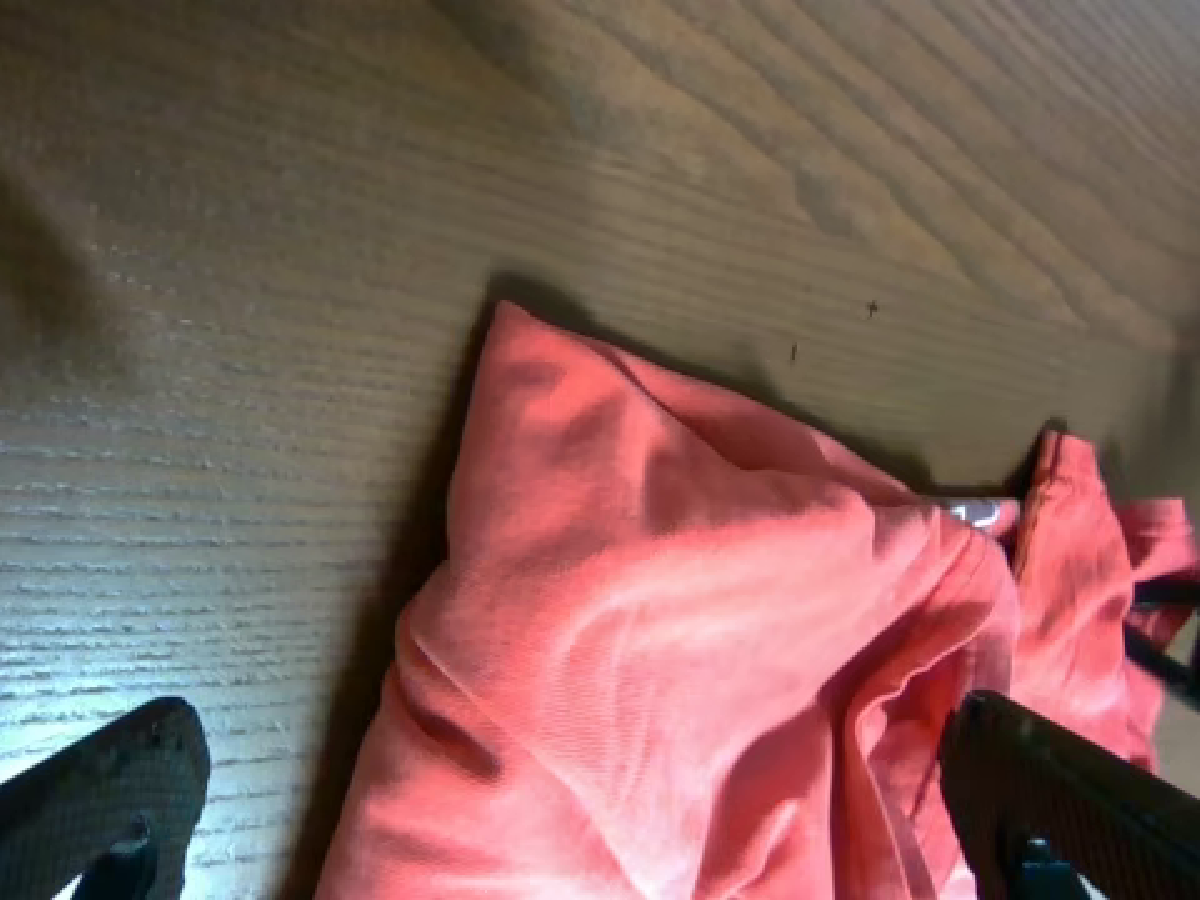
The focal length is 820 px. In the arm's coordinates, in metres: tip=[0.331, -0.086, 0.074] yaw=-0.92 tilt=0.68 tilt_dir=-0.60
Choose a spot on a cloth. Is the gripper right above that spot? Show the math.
Cloth: pixel (706, 626)
Spot straight below the gripper: (304, 527)
Error right in the picture ≈ 0.089 m
Error up in the picture ≈ -0.038 m
Picture right, in the arm's axes = (cos(yaw), sin(yaw)) = (cos(-0.92), sin(-0.92)) = (0.606, -0.796)
Picture up, in the arm's axes = (-sin(yaw), cos(yaw)) = (0.796, 0.606)
Move = error right · picture right + error up · picture up = 0.089 · (0.606, -0.796) + (-0.038) · (0.796, 0.606) = (0.024, -0.094) m
Goal = tip + move = (0.331, -0.086) + (0.024, -0.094) = (0.355, -0.180) m
Distance to move = √(0.024² + (-0.094)²) = 0.097 m
Lined up (within 0.02 m)? 0.097 ≥ 0.02, so no
